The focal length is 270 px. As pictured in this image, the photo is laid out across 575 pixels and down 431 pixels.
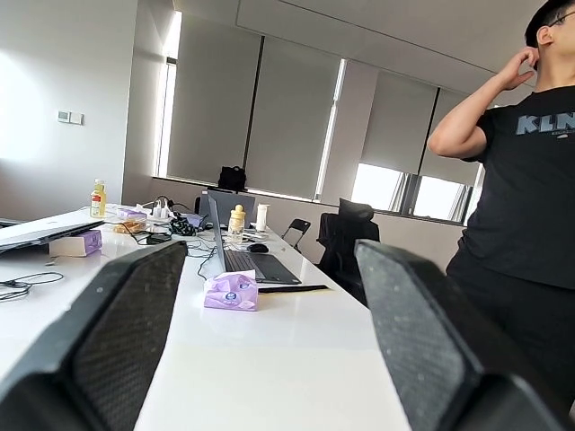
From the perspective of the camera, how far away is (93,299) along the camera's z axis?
0.204ft

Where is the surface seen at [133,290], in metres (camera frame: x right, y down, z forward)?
(-0.037, 0.015, 0.070)

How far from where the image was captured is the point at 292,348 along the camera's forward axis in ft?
1.663

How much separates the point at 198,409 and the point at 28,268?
61.2 cm

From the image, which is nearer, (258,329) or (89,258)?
(258,329)

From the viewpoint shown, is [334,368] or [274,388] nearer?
[274,388]

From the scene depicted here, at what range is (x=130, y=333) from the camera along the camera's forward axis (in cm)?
6.9

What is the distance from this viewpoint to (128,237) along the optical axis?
1.070 m

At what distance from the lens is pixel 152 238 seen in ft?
3.488

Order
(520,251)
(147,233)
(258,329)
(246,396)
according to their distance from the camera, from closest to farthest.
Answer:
(246,396) → (258,329) → (520,251) → (147,233)

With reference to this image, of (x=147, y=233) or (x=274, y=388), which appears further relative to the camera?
(x=147, y=233)

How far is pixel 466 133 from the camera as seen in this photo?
0.798m

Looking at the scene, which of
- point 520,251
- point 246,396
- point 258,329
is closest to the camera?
point 246,396

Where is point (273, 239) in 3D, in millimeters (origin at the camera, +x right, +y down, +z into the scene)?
(-28, 41, 1513)

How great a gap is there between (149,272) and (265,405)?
0.362m

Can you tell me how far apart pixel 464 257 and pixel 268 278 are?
23.74 inches

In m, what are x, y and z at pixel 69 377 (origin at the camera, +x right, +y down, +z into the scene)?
(-0.039, 0.028, 0.051)

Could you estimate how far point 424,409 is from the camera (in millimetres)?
64

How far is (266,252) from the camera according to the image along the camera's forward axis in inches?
47.23

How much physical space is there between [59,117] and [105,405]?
246.8 cm

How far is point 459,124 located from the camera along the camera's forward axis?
800mm

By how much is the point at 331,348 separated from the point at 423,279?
1.687 feet

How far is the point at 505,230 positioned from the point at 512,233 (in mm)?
19
